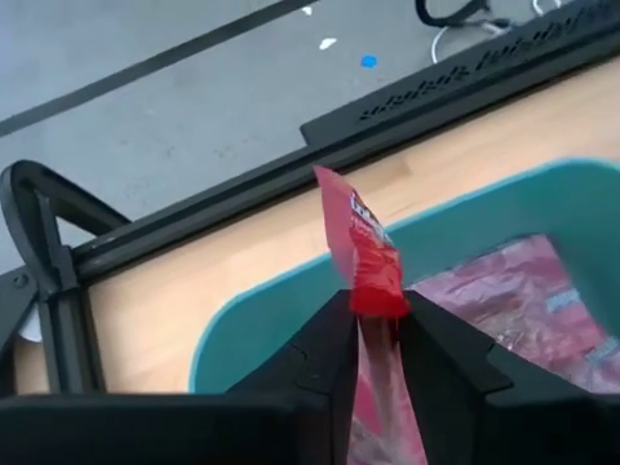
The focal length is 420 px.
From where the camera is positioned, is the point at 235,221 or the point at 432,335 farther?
the point at 235,221

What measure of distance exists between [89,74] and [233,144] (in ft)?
2.255

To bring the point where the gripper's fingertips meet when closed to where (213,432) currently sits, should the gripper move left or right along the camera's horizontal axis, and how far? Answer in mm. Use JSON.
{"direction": "left", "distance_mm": 28}

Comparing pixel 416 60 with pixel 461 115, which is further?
pixel 416 60

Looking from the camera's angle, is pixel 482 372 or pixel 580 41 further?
pixel 580 41

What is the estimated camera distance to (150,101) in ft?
4.900

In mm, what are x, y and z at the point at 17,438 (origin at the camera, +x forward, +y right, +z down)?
(37, -24, 17)

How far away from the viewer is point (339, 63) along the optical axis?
137.4cm

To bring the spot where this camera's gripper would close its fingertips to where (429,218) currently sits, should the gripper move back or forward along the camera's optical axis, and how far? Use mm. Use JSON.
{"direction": "forward", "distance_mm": 62}

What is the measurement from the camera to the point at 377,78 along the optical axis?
132.2 cm

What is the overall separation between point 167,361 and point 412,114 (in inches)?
8.33

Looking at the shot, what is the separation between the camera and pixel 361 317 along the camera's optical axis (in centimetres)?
10.2

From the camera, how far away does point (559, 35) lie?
0.258 metres

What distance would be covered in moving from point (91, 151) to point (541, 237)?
1.559 m

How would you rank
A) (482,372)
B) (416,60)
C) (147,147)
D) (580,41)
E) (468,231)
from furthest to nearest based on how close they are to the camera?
1. (147,147)
2. (416,60)
3. (580,41)
4. (468,231)
5. (482,372)

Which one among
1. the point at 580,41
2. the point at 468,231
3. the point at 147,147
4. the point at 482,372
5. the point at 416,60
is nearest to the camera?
the point at 482,372

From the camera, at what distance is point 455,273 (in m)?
0.214

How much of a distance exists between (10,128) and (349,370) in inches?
75.40

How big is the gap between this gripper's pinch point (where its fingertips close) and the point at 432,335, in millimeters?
31

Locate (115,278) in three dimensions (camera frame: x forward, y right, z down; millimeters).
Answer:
(281, -125, 30)

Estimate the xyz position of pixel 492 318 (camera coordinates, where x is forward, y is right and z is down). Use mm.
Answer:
(206, 94, 44)

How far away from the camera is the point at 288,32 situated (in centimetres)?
146.8

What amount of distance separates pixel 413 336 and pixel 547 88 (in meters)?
0.247

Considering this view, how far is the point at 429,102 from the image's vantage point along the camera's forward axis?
25.6 cm

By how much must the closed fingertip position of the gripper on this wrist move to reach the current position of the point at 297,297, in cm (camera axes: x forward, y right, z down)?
(8.0, -2.5, 0.9)

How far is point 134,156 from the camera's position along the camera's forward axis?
142.6 centimetres
